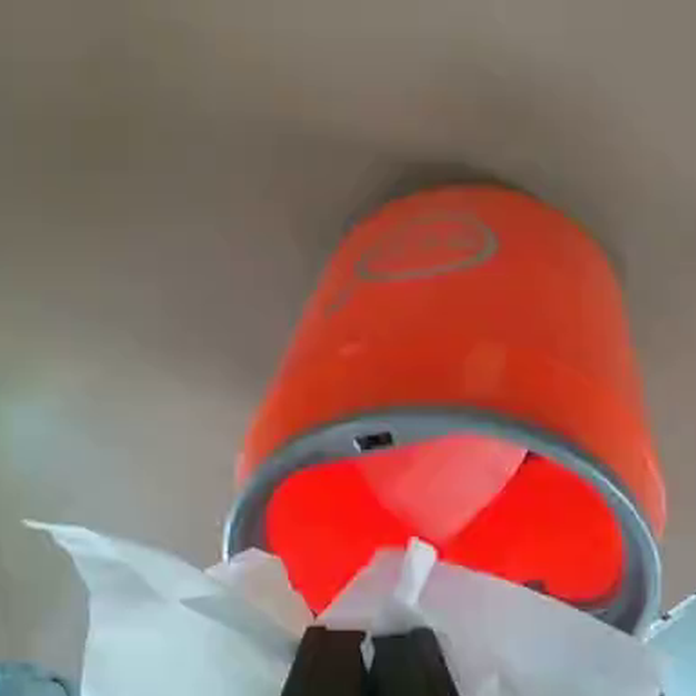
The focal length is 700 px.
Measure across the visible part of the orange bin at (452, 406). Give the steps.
Physical span ≈ 14.1 cm
Opposite edges: (271, 389), (643, 413)
Apparent span = √((643 - 271)² + (413 - 389)²) = 373 px
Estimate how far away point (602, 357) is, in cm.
26.7
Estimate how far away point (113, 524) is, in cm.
56.0
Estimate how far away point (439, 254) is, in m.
0.294
